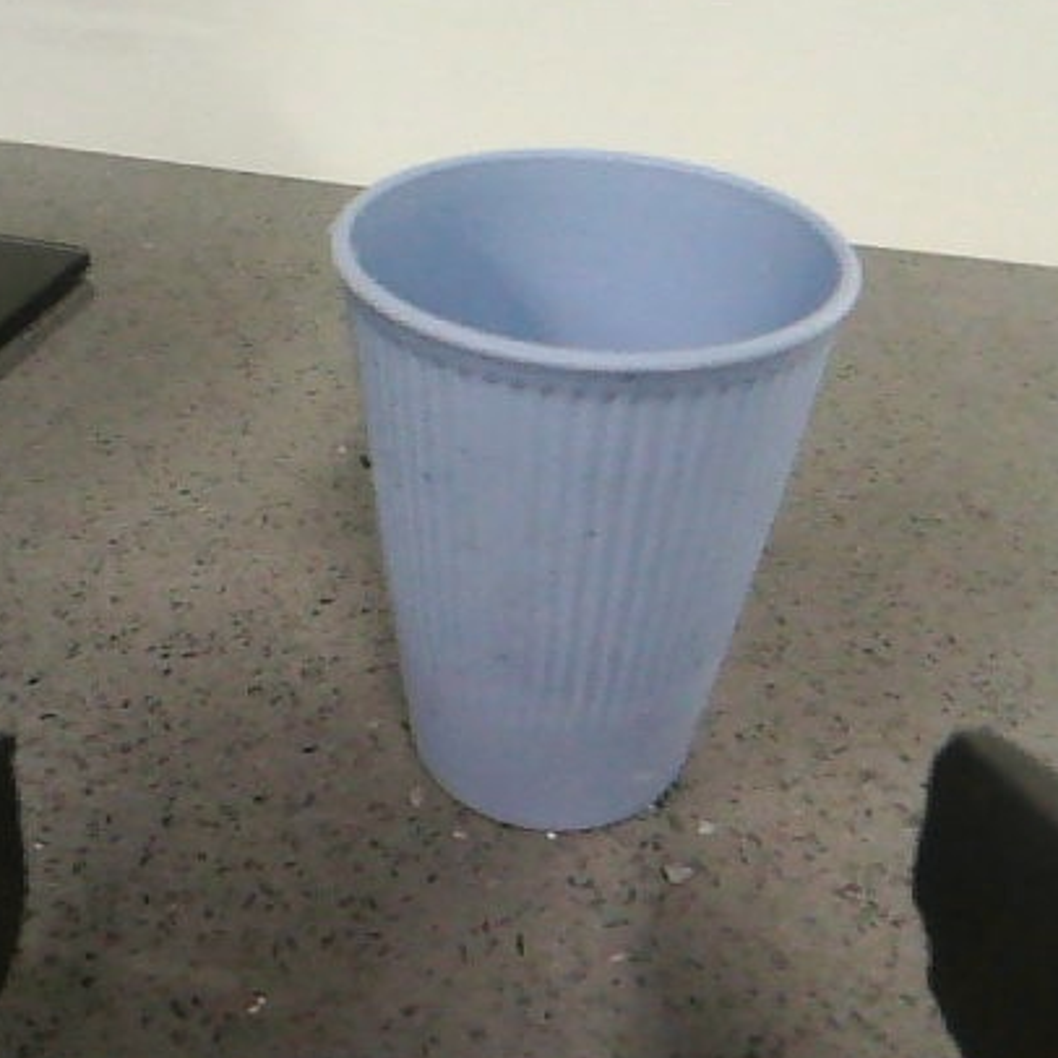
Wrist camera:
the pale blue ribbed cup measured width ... 6.7 cm
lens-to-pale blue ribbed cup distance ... 23.6 cm
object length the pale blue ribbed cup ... 11.7 cm
